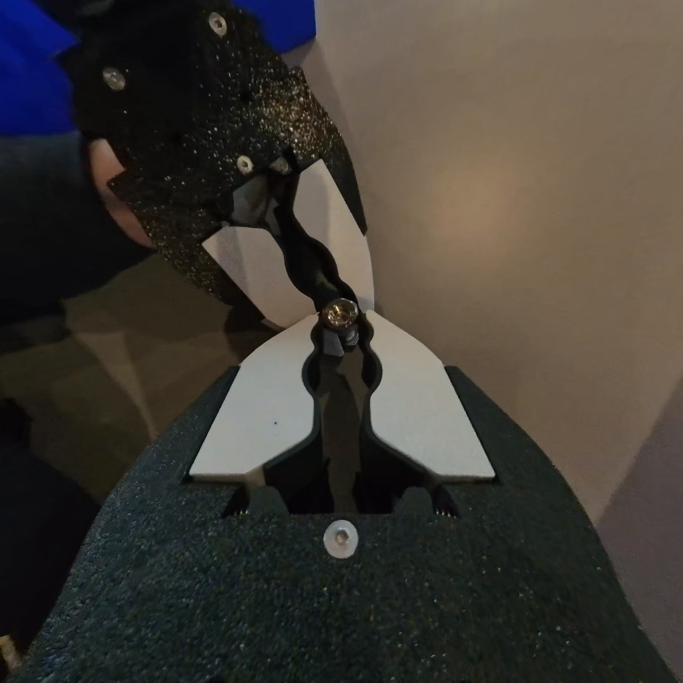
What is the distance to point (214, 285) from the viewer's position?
0.123 metres

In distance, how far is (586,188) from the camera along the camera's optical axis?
0.187 metres

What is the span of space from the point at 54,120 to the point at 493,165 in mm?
308

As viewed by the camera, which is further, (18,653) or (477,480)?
(18,653)

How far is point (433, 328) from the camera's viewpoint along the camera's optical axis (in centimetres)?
17.9

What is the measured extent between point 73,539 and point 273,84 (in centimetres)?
20.5

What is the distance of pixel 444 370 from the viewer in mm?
91

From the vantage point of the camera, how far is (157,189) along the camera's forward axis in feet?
0.344

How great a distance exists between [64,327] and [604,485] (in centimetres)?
35.0

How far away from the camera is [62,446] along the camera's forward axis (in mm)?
185

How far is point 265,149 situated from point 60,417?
213 mm

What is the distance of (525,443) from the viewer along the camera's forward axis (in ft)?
0.224

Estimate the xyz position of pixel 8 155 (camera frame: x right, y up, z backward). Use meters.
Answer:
(-0.157, 0.087, -0.135)

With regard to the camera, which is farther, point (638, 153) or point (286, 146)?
point (638, 153)

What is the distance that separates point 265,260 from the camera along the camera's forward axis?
130 millimetres

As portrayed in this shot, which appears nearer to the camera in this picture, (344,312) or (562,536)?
(562,536)

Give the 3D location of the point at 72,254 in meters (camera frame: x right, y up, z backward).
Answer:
(-0.156, 0.050, -0.166)
